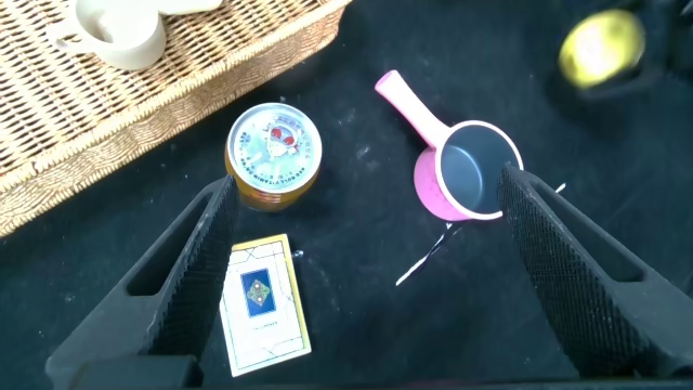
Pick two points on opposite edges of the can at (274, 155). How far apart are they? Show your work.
Real size ≈ 6.6 cm
Endpoints: (252, 107), (295, 199)
Size in pixels = √((295 − 252)² + (199 − 107)²) = 102 px
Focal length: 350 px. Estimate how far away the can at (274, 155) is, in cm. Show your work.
Depth = focal length × real size ÷ size in pixels = 350 × 6.6 ÷ 102 = 22.6 cm
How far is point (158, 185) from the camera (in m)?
0.282
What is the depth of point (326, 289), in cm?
30.1
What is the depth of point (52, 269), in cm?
25.4
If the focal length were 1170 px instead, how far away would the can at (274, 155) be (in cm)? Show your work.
Depth = focal length × real size ÷ size in pixels = 1170 × 6.6 ÷ 102 = 75.7 cm
